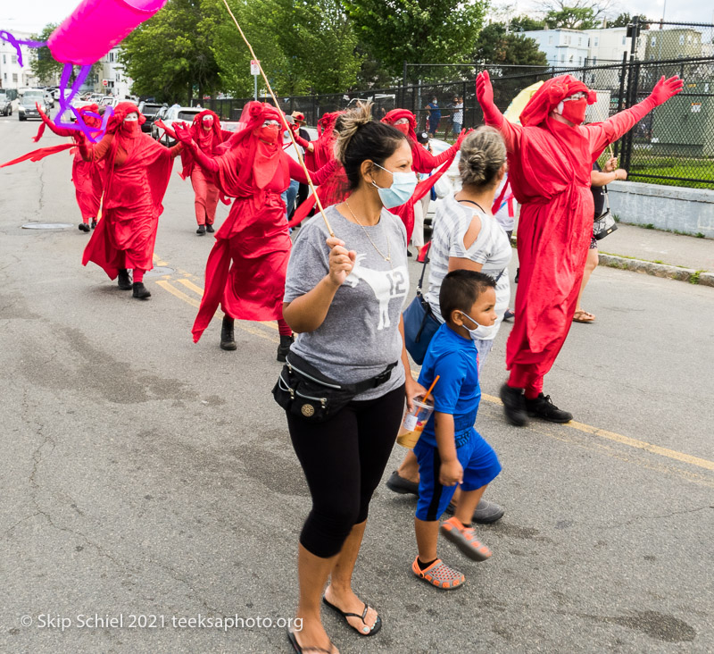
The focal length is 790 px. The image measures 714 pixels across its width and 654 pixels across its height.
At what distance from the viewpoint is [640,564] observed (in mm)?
3387

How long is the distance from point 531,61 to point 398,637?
55026 millimetres

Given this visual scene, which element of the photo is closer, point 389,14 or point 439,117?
point 439,117

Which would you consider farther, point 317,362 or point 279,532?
point 279,532

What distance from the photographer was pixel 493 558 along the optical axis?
3.45 meters

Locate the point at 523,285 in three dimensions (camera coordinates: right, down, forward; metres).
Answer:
(1.04, -0.26, 4.91)

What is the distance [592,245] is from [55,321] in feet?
16.8

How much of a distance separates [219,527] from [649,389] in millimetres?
3506

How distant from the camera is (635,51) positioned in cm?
1503

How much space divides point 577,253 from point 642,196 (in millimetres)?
8877

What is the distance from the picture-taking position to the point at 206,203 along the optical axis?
42.0 feet

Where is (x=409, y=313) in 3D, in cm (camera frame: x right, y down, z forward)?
(26, -7, 397)

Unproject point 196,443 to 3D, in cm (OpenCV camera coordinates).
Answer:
(-95, 69, 467)

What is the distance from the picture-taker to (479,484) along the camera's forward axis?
10.9 ft

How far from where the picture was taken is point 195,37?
49.2 m

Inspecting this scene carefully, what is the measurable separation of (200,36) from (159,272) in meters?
43.9

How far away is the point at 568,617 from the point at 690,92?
38.4ft

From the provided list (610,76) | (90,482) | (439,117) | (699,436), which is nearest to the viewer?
(90,482)

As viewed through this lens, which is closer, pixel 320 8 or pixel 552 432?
pixel 552 432

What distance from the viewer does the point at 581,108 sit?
460 centimetres

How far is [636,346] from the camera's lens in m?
6.88

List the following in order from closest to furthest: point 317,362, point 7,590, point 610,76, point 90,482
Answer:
point 317,362 < point 7,590 < point 90,482 < point 610,76

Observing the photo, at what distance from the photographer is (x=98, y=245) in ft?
28.0
